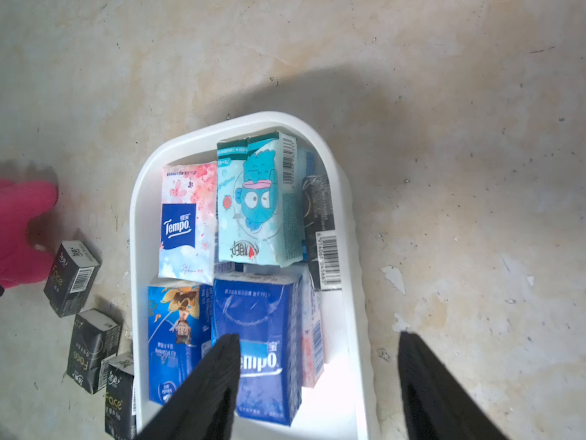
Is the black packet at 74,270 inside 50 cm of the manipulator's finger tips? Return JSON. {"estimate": true}
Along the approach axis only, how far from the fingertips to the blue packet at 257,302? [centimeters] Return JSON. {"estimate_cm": 5.4}
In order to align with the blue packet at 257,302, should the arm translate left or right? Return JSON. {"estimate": "left"}
